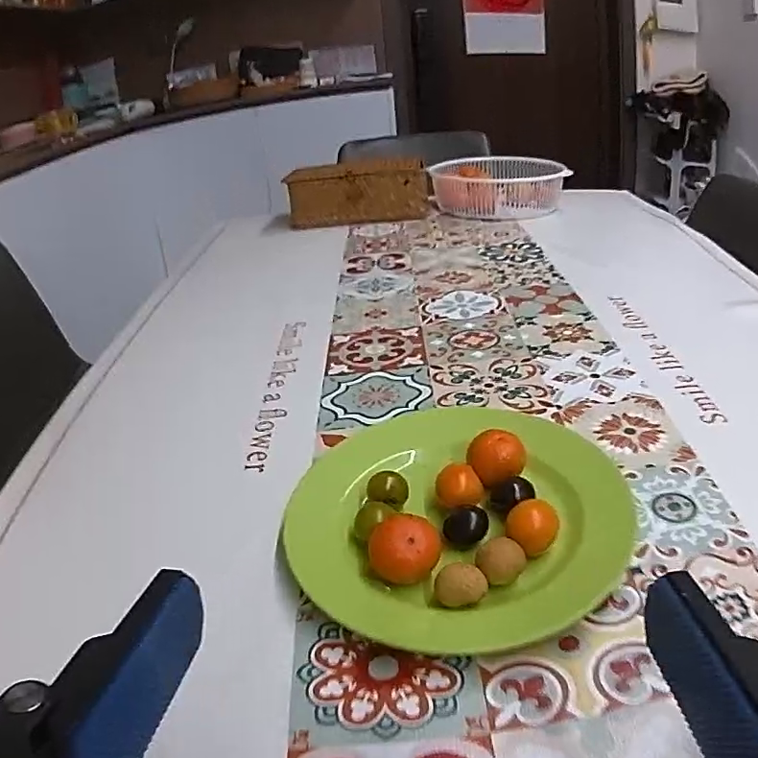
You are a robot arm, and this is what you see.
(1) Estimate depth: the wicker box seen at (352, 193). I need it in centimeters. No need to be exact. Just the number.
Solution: 101
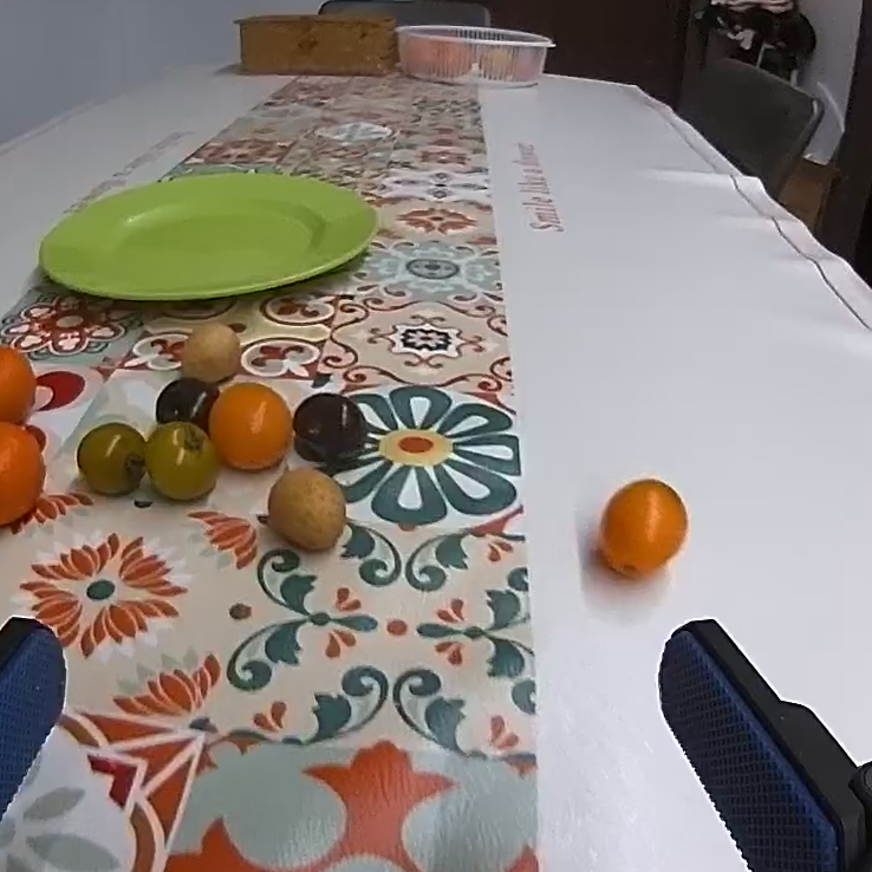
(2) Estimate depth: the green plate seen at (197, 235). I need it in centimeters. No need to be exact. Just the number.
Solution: 48
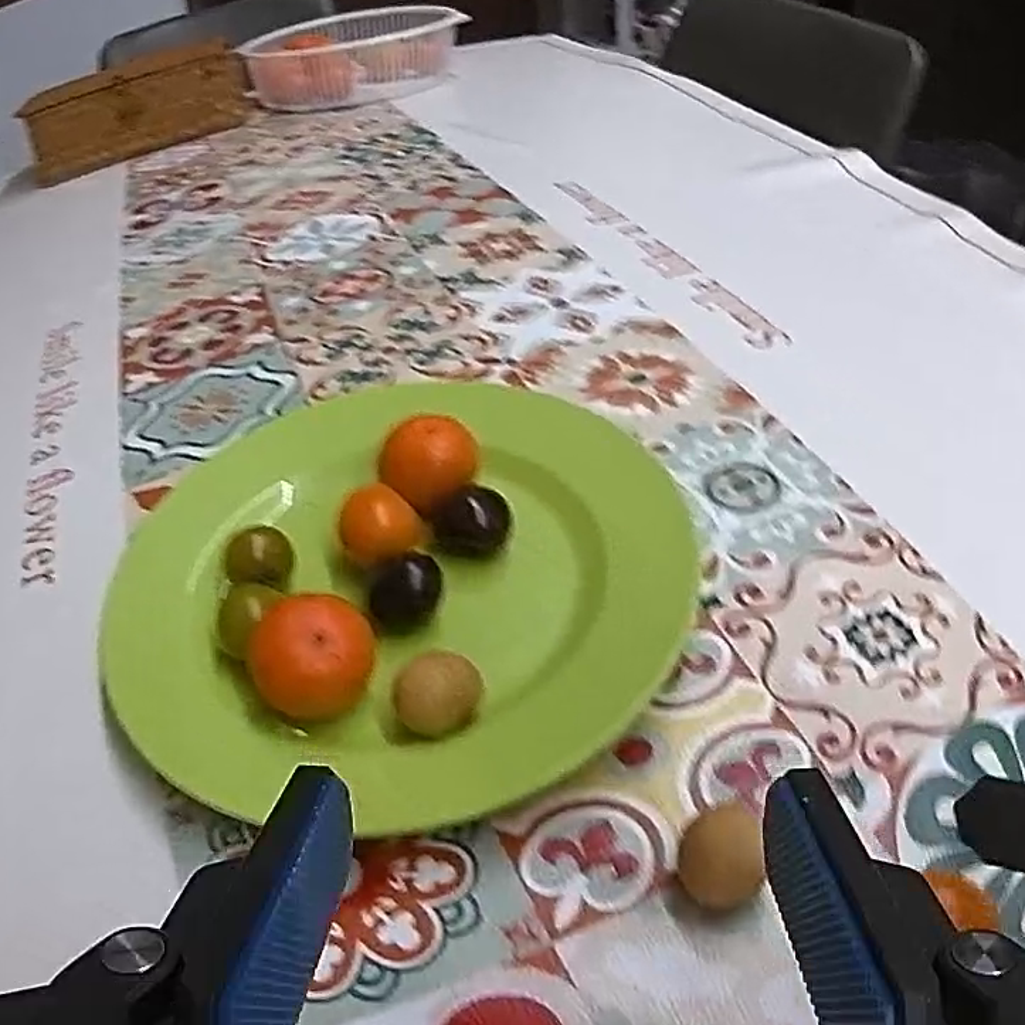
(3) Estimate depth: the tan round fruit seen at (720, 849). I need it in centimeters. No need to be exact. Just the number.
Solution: 22
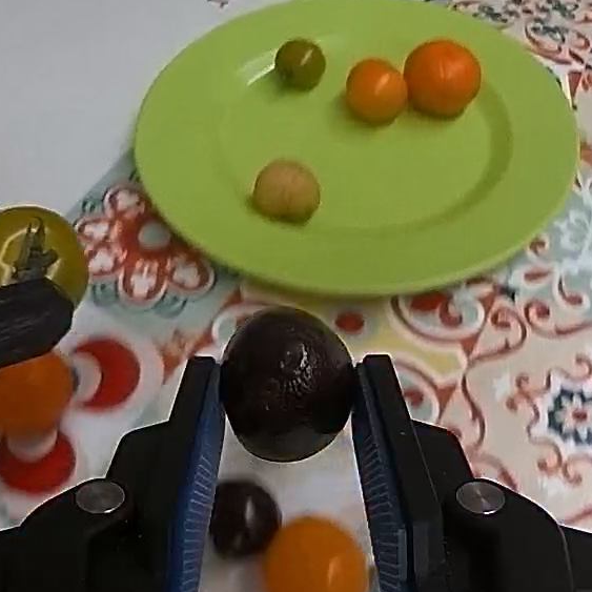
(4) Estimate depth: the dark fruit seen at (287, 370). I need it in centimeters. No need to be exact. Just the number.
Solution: 11
